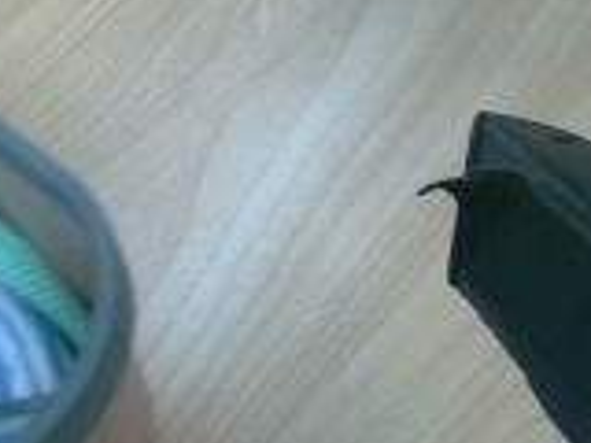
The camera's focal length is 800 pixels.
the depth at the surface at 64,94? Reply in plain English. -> The surface at 64,94 sits 284 mm from the camera.
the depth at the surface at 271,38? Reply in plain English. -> The surface at 271,38 sits 294 mm from the camera.
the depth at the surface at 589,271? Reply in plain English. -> The surface at 589,271 sits 91 mm from the camera.
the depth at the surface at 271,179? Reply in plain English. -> The surface at 271,179 sits 265 mm from the camera.
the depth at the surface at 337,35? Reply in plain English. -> The surface at 337,35 sits 294 mm from the camera.
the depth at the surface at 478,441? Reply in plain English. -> The surface at 478,441 sits 226 mm from the camera.
